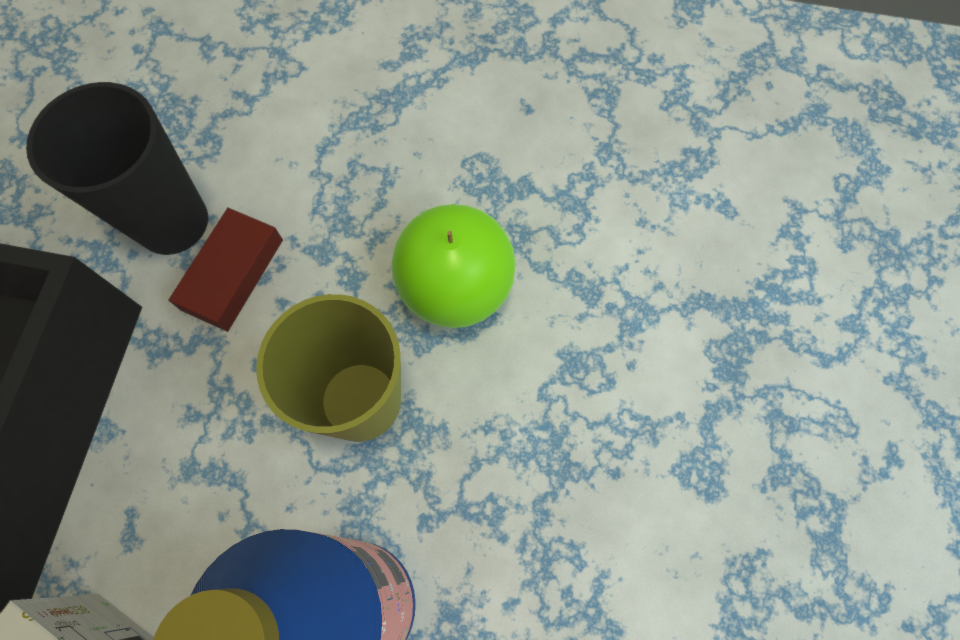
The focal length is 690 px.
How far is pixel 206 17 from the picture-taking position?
0.508 m

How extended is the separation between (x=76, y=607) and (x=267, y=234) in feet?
0.731

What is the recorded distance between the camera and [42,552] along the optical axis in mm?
380

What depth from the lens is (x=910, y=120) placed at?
0.470m

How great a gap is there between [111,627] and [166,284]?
0.198 meters

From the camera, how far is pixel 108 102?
38.2 cm

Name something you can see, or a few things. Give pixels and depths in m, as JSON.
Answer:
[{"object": "cup", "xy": [332, 368], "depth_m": 0.404}]

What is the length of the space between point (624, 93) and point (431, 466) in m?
0.285

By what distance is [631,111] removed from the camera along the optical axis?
47.6 cm

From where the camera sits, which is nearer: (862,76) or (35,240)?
(35,240)

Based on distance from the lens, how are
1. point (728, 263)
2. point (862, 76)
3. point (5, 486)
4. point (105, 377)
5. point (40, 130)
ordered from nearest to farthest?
point (5, 486), point (40, 130), point (105, 377), point (728, 263), point (862, 76)

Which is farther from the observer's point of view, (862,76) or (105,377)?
(862,76)

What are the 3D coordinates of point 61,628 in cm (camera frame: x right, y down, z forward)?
(-18.9, 13.9, 31.4)

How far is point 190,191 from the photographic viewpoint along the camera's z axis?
0.417m

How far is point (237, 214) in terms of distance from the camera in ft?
1.418

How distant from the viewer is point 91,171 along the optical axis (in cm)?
40.5

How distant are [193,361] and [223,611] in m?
0.264

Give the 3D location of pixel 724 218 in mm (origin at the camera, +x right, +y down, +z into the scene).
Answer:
(157, -65, 448)
